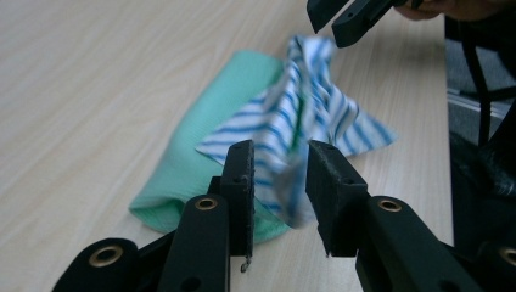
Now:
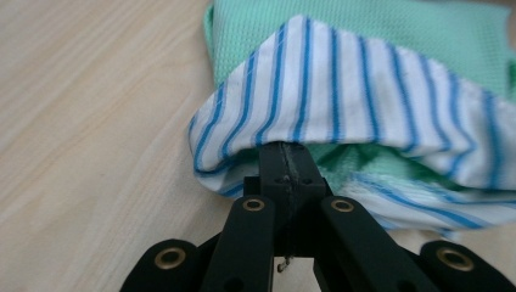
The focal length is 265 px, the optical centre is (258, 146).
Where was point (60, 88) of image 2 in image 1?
[52, 144]
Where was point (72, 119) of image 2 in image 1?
[60, 165]
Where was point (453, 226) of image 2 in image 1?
hidden
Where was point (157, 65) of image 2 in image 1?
[125, 123]
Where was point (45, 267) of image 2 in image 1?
[37, 271]
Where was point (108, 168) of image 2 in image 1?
[87, 197]
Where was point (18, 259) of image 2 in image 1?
[17, 268]
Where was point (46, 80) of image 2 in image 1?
[41, 140]
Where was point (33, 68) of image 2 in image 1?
[31, 132]
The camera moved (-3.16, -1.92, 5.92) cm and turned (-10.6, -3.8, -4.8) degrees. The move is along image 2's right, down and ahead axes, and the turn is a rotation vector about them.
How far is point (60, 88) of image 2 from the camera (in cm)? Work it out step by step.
Match in image 1: (52, 144)
Lens distortion: small
Corrected for the turn = (52, 144) rotated by (10.6, 3.8, 4.8) degrees = (77, 79)
Disparity in x = 77 − 60 = 17 px
Pixels from centre = 77 − 258 = -181 px
Depth = (focal length × move right − pixels from centre × move ahead) / disparity = (265 × (-3.16) − (-181) × 5.92) / 17 = (-837.4 − (-1071.52)) / 17 = 234.12 / 17 = 13.8 cm
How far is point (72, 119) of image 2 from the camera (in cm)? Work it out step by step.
Match in image 1: (60, 165)
Lens distortion: small
Corrected for the turn = (60, 165) rotated by (10.6, 3.8, 4.8) degrees = (86, 101)
Disparity in y = 101 − 119 = -18 px
Pixels from centre = 101 − 146 = -45 px
Depth = (focal length × move down − pixels from centre × move ahead) / disparity = (265 × (-1.92) − (-45) × 5.92) / (-18) = (-508.8 − (-266.4)) / (-18) = -242.4 / (-18) = 13.5 cm
